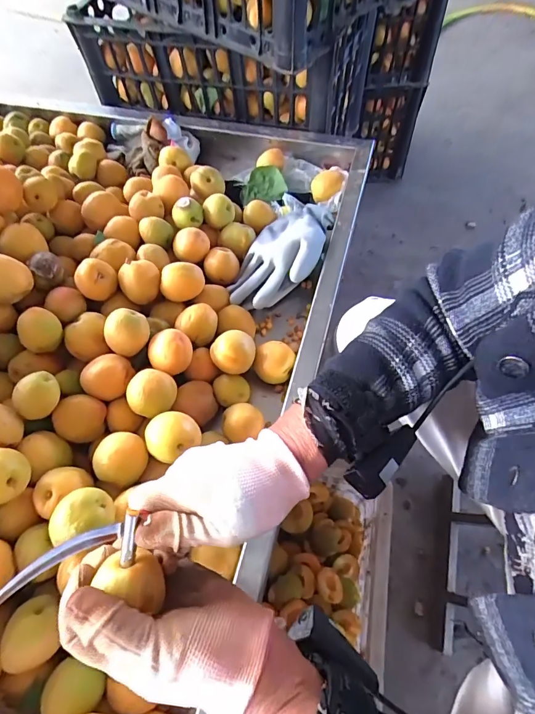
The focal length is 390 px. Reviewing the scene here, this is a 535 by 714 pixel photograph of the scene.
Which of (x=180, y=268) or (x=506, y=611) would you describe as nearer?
(x=506, y=611)

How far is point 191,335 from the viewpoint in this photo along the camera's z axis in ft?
1.542

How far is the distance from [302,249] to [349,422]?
285 mm

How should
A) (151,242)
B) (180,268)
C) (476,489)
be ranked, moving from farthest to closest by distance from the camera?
(151,242), (180,268), (476,489)

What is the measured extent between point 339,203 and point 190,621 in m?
0.581

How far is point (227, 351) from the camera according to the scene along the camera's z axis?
442mm

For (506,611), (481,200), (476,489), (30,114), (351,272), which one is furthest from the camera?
(481,200)

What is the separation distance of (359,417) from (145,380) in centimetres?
21.9

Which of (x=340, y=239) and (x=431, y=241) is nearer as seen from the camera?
(x=340, y=239)

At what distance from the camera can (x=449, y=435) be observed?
1.439 feet

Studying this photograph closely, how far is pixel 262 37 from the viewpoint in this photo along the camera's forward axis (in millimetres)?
546

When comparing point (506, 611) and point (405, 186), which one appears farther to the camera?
point (405, 186)

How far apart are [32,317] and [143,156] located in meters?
0.379

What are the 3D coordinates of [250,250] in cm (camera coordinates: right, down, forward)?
(-2.4, -15.1, 55.3)

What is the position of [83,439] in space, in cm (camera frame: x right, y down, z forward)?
(-19.1, 8.6, 40.7)

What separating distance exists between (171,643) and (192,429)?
7.78 inches

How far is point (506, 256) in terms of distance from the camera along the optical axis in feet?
0.898

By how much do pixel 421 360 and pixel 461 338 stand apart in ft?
0.118

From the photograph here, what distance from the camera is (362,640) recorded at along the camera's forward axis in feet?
1.700

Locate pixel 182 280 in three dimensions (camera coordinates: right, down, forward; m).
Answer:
(-0.104, -0.092, 0.475)

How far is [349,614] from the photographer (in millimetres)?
534

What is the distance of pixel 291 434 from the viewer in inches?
12.18

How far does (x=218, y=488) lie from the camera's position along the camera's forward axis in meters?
0.274
